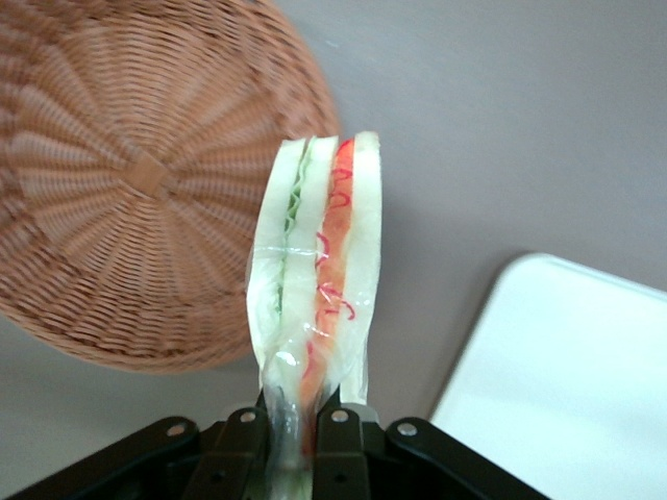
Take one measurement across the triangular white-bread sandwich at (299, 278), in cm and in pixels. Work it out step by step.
Actual size ≈ 4.6 cm
Edge pixels: (250, 273), (376, 287)
Apparent size = sqrt((376 - 250)^2 + (287 - 273)^2) = 127 px
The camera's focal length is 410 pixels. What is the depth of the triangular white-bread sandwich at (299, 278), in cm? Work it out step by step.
Distance from the camera = focal length * actual size / apparent size = 410 * 4.6 / 127 = 14.9 cm
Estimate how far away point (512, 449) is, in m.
0.393
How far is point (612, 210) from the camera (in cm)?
32.5
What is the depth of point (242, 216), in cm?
31.7
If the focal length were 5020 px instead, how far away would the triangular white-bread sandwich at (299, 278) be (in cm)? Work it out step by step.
Distance from the camera = focal length * actual size / apparent size = 5020 * 4.6 / 127 = 181.8 cm
